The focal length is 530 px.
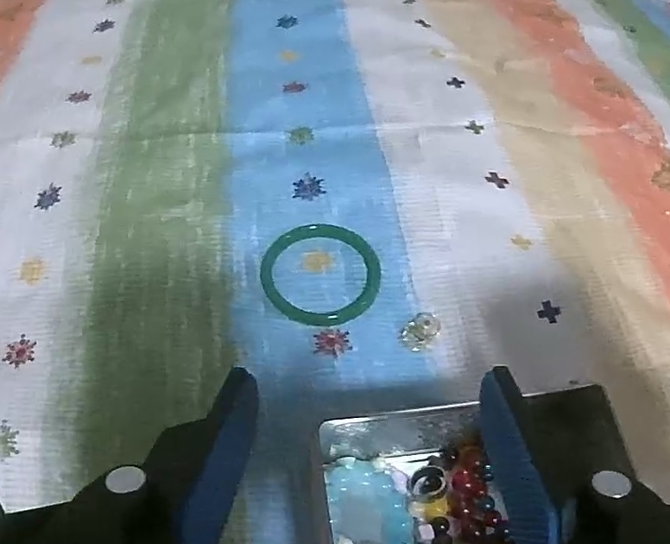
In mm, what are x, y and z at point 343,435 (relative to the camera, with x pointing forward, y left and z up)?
(223, -3, -71)

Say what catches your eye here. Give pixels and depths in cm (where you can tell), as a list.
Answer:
- green bangle [320, 284]
- striped cloth [532, 166]: 39.8 cm

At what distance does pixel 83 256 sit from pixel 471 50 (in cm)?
41.0

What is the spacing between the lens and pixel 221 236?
0.34 m

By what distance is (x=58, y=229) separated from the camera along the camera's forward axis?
0.32m

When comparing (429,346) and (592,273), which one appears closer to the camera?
(429,346)

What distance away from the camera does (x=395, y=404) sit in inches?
11.22

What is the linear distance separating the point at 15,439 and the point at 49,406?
0.03 m

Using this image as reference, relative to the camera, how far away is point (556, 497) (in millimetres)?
73

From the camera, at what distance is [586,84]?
0.48 meters

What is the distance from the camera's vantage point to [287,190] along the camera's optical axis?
364mm

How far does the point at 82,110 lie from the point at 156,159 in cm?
9.5

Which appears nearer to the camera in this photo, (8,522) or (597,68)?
(8,522)

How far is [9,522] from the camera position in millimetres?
70

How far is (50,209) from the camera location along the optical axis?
0.33 metres

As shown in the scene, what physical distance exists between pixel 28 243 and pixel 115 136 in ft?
0.37

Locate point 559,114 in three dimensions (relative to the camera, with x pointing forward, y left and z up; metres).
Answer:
(0.446, -0.208, 0.146)
